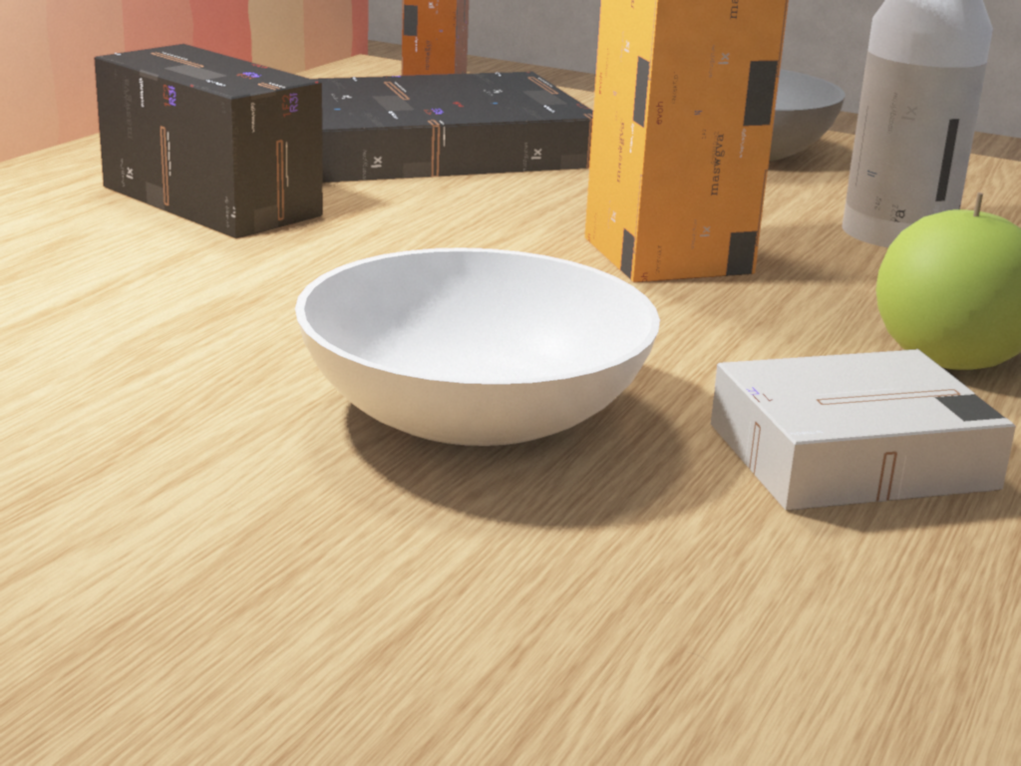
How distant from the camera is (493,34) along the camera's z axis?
4.378 metres

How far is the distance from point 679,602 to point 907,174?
1.295 feet

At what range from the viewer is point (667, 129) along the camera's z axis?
69.6 cm

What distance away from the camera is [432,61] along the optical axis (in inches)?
39.85

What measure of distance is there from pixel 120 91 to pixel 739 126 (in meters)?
0.332

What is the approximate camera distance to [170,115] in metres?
0.763

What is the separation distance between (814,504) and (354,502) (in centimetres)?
16.3

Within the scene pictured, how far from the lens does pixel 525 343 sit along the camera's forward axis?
0.619m

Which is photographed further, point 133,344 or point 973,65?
point 973,65

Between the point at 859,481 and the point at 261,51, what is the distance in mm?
679

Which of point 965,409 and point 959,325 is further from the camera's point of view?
point 959,325

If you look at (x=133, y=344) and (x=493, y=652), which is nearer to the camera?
(x=493, y=652)

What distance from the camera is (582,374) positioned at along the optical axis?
0.513 metres

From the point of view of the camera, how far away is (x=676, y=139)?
699mm

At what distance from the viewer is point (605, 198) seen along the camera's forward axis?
749 mm

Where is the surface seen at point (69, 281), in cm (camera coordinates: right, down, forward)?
(-20.8, -4.8, 69.0)

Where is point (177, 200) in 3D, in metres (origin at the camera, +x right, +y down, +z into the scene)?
(-0.177, -0.097, 0.780)
